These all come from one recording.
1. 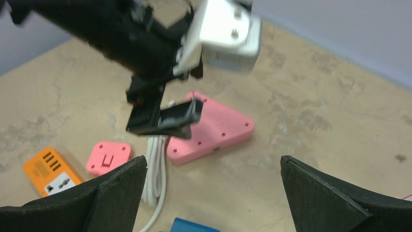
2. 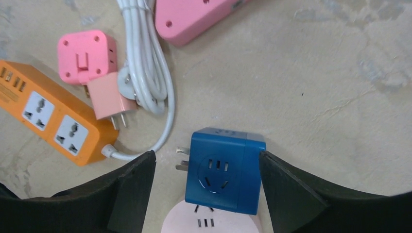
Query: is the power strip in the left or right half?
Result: Left
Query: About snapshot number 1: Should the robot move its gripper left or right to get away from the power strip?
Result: Right
